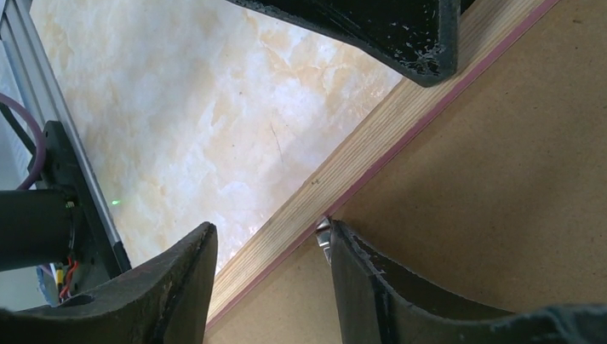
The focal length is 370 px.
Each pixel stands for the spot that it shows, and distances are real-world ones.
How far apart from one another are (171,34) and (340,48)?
0.13 meters

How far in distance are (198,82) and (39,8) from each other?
0.29m

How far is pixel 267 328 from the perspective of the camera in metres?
0.18

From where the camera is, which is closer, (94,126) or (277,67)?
(277,67)

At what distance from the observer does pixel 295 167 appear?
17.7 cm

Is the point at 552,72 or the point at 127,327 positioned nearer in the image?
the point at 127,327

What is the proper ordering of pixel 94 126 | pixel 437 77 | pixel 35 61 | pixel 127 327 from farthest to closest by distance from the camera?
pixel 35 61 → pixel 94 126 → pixel 437 77 → pixel 127 327

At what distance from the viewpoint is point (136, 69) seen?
25.9cm

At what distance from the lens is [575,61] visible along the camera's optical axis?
111 mm

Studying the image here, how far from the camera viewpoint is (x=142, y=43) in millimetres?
255

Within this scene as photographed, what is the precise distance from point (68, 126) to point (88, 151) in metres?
0.04

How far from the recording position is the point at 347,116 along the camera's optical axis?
0.529 feet

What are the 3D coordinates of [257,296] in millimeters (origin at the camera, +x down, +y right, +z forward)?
(63, -23, 183)

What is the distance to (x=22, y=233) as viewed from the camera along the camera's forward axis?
258mm

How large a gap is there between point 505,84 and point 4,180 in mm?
507

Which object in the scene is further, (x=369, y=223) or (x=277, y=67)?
(x=277, y=67)

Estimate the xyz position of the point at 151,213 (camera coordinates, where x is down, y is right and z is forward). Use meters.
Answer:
(0.029, -0.105, 0.248)

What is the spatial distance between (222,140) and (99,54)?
16.9 cm

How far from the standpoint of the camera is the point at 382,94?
15.2cm

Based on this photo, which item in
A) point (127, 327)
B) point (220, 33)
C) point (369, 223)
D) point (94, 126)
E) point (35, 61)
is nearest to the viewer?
point (127, 327)

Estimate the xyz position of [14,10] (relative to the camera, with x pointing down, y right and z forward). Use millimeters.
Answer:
(-188, -337, 410)

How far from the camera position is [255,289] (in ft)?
0.60

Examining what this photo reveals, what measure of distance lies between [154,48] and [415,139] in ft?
0.64
